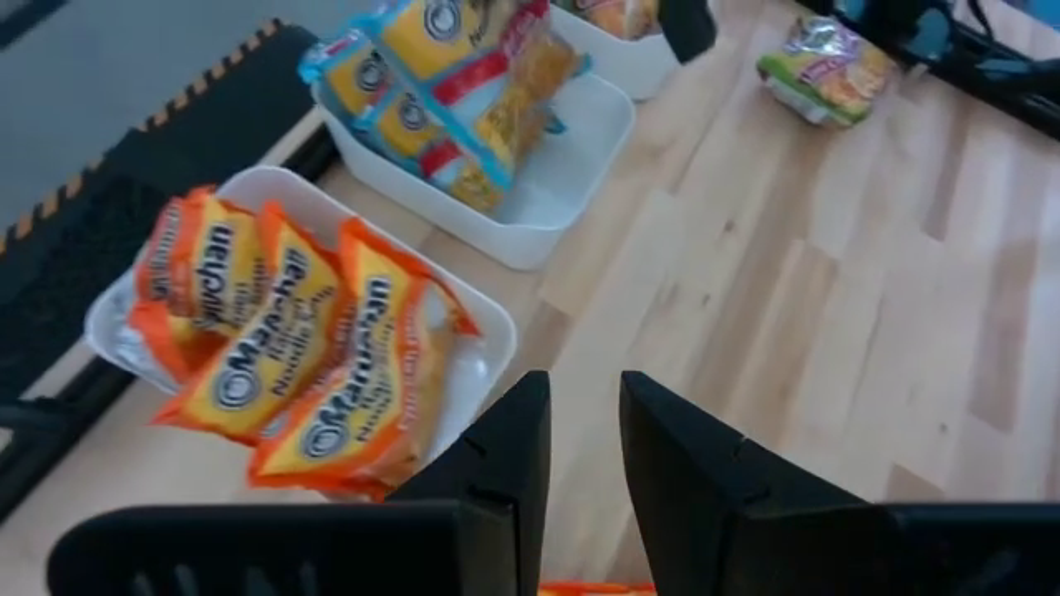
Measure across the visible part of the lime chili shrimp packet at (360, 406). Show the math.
Physical size ≈ 13.1 cm
Endpoints: (329, 489), (418, 259)
Apparent size = √((418 − 329)² + (489 − 259)²) = 247 px
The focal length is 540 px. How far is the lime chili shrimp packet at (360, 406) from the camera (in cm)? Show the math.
Depth = focal length × physical size / apparent size = 540 × 13.1 / 247 = 28.6 cm
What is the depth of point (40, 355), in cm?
58.8
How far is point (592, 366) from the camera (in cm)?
39.7
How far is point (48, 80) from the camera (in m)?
1.315
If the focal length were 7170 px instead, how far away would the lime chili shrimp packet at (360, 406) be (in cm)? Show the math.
Depth = focal length × physical size / apparent size = 7170 × 13.1 / 247 = 380.3 cm
